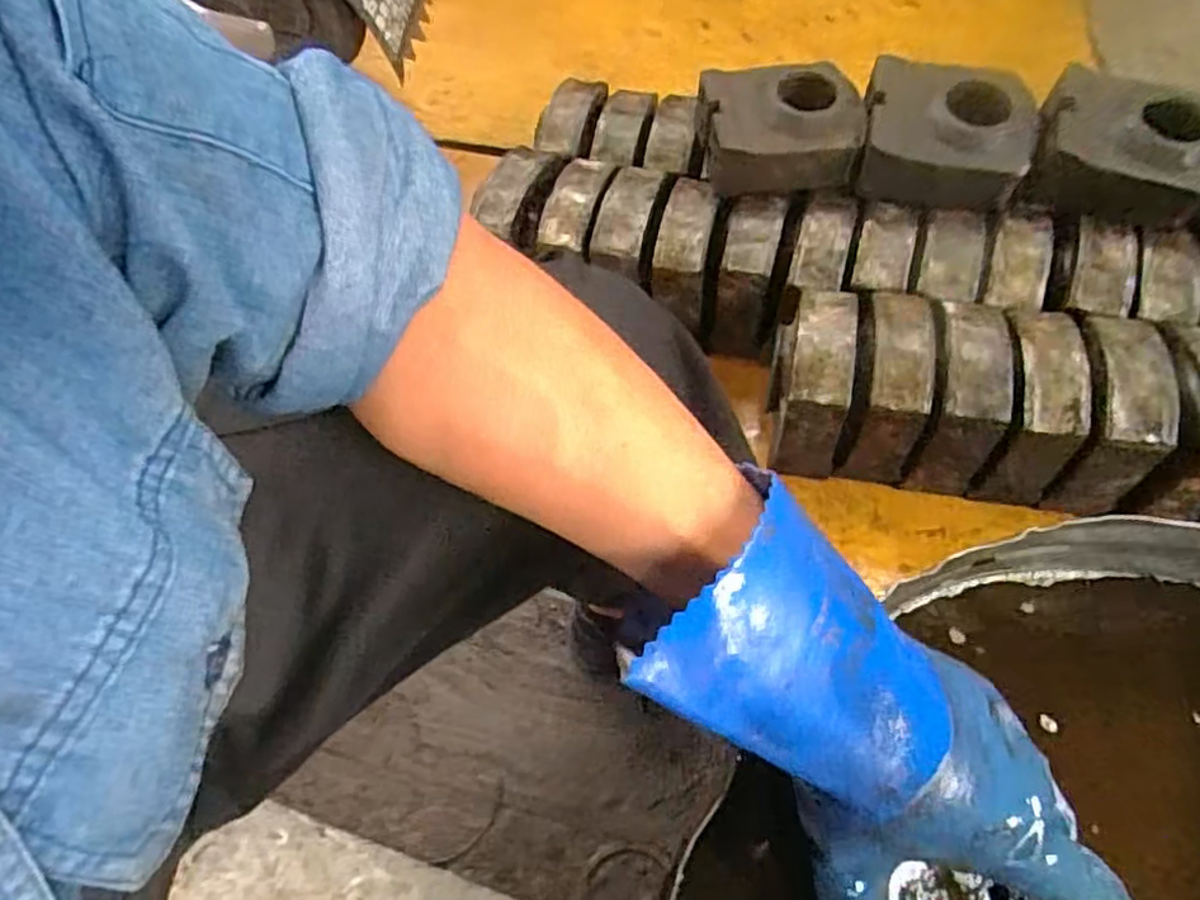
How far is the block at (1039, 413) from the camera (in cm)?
82.3
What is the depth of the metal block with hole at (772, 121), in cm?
91.5
